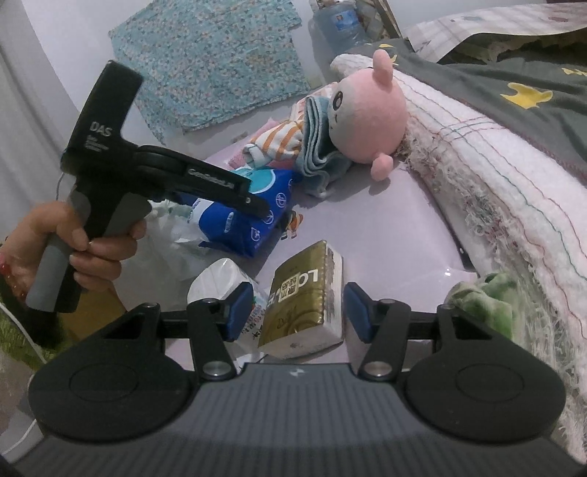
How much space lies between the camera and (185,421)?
0.128ft

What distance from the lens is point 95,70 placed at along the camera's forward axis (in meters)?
1.330

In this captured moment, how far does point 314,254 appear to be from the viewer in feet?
0.609

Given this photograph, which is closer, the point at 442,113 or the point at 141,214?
the point at 141,214

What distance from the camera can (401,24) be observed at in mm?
1379

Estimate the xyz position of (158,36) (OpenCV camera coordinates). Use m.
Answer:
(-0.999, -1.349, 1.454)

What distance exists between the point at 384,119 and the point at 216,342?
218 mm

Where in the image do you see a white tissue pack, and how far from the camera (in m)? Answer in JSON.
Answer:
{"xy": [220, 278], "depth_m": 0.164}

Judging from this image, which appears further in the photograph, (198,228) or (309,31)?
(309,31)

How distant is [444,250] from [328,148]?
0.171 meters

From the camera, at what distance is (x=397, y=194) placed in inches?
8.96

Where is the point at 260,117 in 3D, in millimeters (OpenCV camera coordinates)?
(-264, -781, 1911)

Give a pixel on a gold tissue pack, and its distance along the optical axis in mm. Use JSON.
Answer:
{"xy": [305, 297], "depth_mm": 158}

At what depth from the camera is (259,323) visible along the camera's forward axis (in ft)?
0.607

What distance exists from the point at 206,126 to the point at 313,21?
3.583 ft

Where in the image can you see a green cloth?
(484, 297)

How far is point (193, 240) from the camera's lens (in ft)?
0.833

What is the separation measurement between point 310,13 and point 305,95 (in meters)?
0.612

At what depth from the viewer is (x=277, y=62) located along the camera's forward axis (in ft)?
5.440

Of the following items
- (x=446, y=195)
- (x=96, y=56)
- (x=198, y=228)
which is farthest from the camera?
(x=96, y=56)
